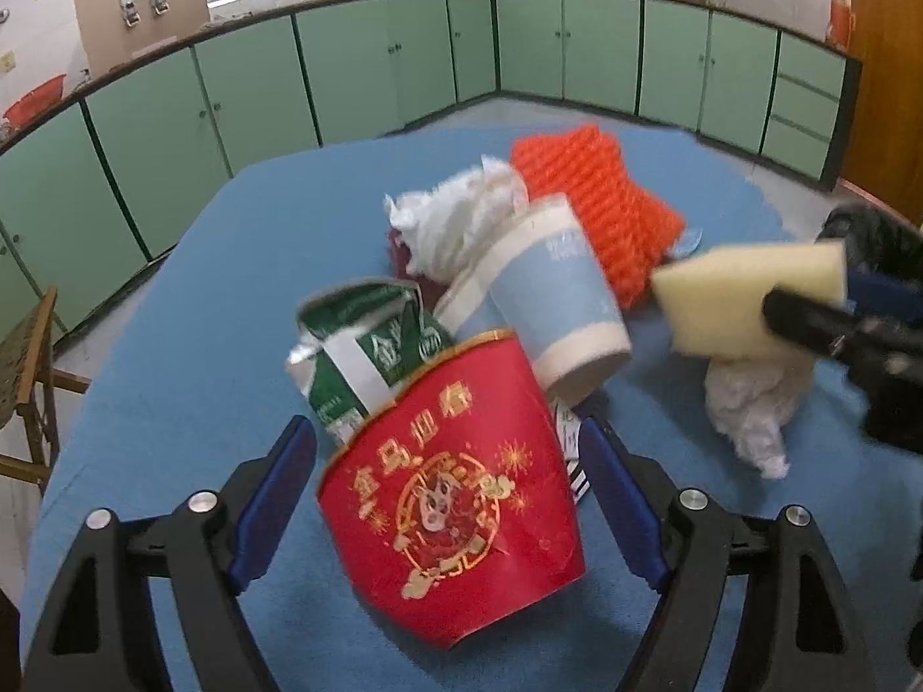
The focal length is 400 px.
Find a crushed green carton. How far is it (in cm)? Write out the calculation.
Position in the image: (368, 349)
Edges: (300, 389), (422, 305)
Apparent size = sqrt((422 - 300)^2 + (389 - 305)^2) = 148 px
Real size ≈ 6.1 cm
Distance = focal length * real size / apparent size = 400 * 6.1 / 148 = 16.5 cm
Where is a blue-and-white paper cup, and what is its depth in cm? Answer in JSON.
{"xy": [552, 297], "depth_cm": 14.8}
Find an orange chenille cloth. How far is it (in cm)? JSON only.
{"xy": [598, 211], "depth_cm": 18.3}
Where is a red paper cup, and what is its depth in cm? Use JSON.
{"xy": [454, 494], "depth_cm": 10.1}
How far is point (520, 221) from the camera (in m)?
0.170
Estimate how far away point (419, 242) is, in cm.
19.8
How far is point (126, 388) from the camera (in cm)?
19.7
